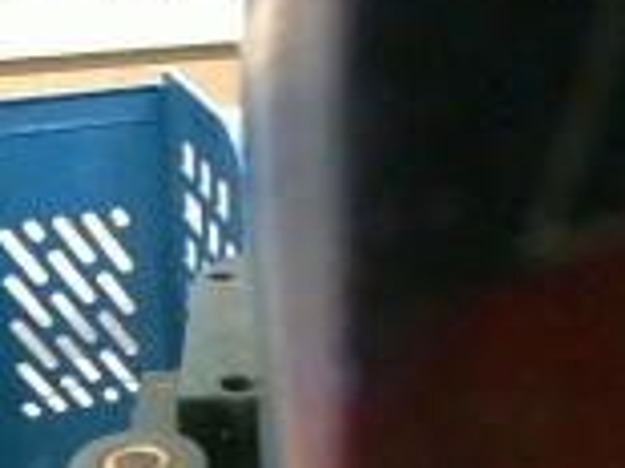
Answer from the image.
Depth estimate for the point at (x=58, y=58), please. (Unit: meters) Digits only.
1.409

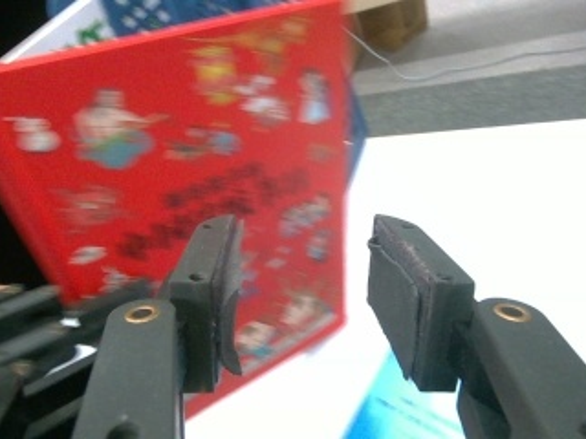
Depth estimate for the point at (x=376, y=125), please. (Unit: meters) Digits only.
1.604

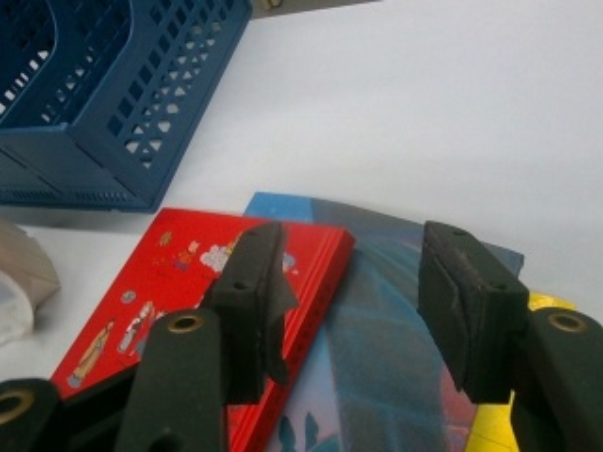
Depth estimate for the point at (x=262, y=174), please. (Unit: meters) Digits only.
0.313

